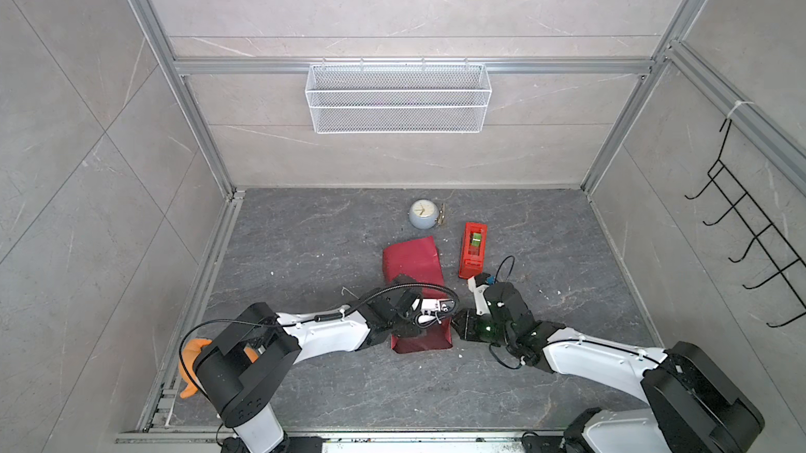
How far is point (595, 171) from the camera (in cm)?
119.5
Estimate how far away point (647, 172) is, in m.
1.004
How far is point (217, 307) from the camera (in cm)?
97.1
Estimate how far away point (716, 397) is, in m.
0.447
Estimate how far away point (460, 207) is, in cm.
118.3
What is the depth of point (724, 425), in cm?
43.3
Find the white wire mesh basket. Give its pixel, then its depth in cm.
(334, 104), 95.2 cm
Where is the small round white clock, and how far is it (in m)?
(423, 213), 1.108 m
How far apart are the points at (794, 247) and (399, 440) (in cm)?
79.9
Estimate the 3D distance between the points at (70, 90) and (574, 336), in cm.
95.6
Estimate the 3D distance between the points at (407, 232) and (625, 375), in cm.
68.8
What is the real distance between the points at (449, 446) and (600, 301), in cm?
53.3
